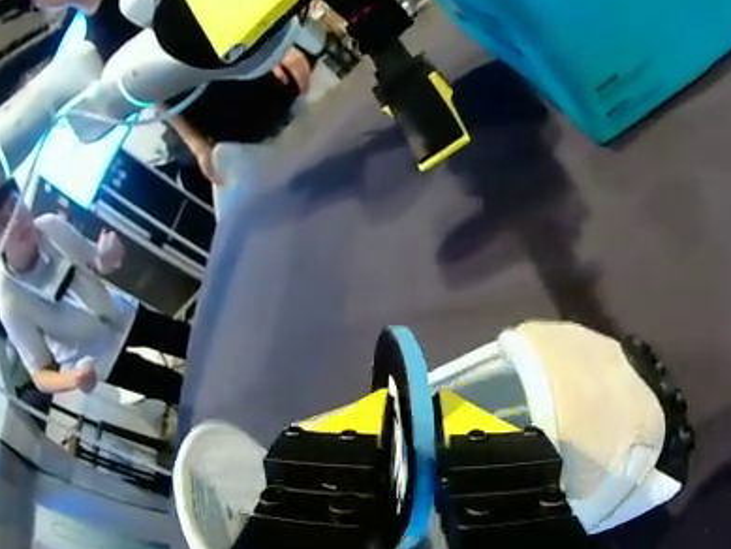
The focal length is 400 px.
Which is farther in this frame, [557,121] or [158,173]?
[158,173]

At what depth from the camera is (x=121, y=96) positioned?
0.42 meters

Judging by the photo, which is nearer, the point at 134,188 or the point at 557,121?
the point at 557,121

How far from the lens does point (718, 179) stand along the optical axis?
0.16 meters

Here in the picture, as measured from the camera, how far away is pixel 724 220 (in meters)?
0.15

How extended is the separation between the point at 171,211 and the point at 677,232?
3219 millimetres

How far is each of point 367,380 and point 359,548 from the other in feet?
0.80

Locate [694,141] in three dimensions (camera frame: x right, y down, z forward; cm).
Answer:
(20.8, -8.2, 17.7)

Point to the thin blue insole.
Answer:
(393, 350)

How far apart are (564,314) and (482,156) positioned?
173mm

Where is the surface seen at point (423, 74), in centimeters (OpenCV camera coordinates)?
(2.2, -7.9, 14.2)

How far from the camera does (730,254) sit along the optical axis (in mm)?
141

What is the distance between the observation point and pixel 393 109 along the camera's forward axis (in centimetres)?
14.8

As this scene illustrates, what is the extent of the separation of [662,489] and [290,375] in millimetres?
328

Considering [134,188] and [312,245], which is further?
[134,188]

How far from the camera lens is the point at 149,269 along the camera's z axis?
8.856ft

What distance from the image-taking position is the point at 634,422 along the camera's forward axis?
3.47 inches

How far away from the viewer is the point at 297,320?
411 millimetres
